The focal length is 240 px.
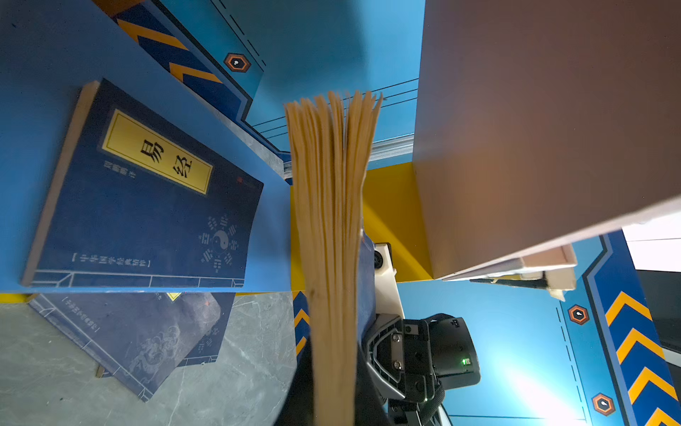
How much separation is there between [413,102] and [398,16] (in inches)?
9.81

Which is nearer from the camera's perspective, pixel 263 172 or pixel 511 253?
pixel 511 253

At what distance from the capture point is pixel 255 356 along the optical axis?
1.793 ft

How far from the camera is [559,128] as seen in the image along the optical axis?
0.073 meters

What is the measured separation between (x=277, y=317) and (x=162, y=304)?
1.263ft

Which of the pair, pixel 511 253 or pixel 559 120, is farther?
pixel 511 253

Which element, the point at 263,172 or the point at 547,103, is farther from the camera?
the point at 263,172

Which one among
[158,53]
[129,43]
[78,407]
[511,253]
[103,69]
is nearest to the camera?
[511,253]

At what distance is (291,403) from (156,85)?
280mm

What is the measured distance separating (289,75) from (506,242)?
1.611ft

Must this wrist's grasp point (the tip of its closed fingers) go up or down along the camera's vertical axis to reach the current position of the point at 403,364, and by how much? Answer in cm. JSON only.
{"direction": "down", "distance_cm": 8.0}

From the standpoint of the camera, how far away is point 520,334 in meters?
0.653

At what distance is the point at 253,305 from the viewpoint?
566mm

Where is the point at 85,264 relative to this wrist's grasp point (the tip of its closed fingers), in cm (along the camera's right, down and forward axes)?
(-15.8, -1.8, 5.9)

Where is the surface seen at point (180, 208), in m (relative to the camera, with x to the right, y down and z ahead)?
(-0.138, -0.001, 0.218)

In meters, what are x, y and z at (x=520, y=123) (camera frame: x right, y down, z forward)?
(0.073, -0.031, 0.092)

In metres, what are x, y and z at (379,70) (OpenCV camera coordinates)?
(0.101, -0.274, 0.504)

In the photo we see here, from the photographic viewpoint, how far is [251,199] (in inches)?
12.06

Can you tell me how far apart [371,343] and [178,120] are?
0.288m

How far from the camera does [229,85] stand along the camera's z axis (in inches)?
19.48

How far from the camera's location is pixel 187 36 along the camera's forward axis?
1.265 ft

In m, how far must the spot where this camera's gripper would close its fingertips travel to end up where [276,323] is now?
0.624

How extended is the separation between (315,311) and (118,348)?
0.335 metres

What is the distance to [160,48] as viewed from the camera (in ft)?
1.303

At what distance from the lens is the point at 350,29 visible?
1.341 ft

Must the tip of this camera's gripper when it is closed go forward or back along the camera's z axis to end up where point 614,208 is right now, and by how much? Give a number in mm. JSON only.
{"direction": "back", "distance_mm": 35}

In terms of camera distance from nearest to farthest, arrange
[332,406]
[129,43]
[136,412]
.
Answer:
[332,406] → [129,43] → [136,412]
